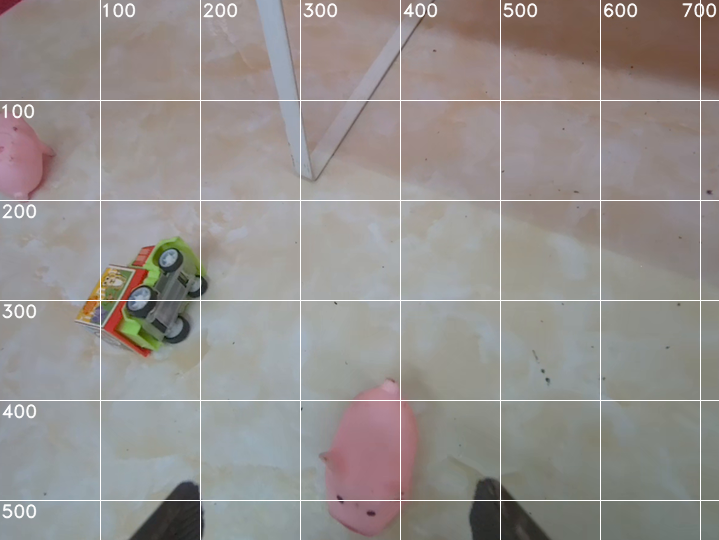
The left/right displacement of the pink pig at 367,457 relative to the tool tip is 0.5 in to the right.
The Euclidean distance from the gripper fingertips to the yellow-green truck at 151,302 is 4.7 in.
